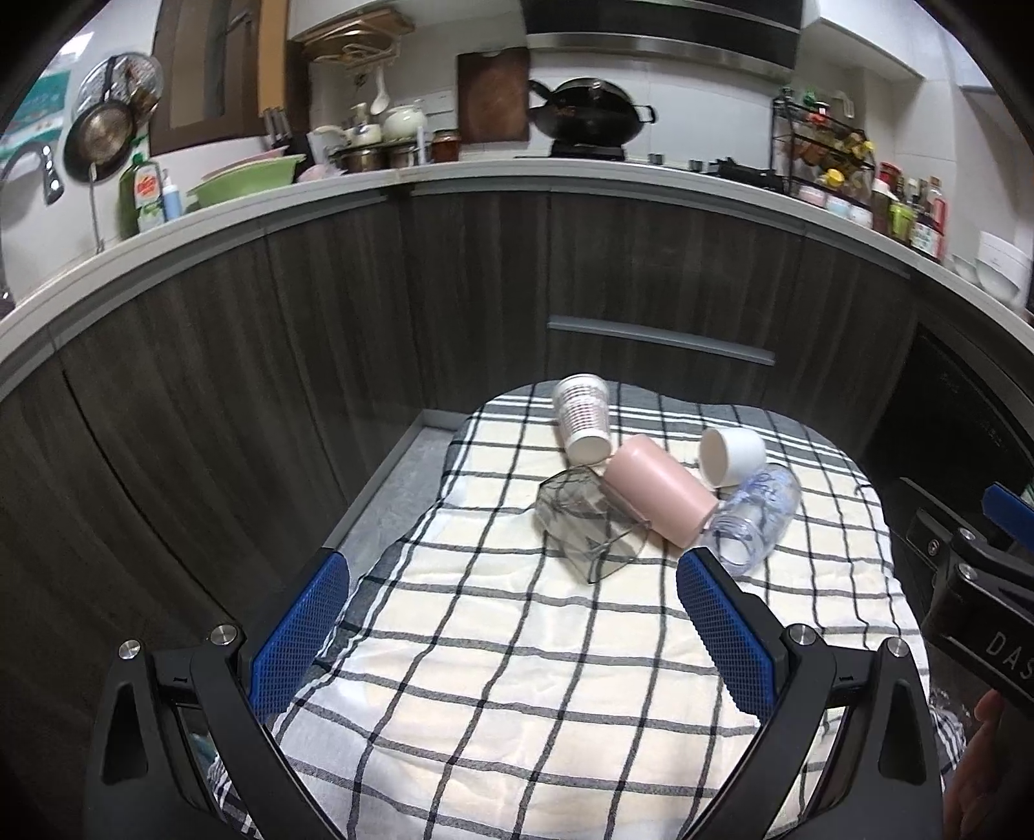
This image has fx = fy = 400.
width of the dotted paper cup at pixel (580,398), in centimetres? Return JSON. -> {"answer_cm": 5.9}
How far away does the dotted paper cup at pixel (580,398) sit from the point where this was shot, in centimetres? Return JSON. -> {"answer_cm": 46.1}
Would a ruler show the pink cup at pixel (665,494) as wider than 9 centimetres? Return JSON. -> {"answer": false}
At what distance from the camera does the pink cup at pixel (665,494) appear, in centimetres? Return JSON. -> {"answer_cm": 34.8}
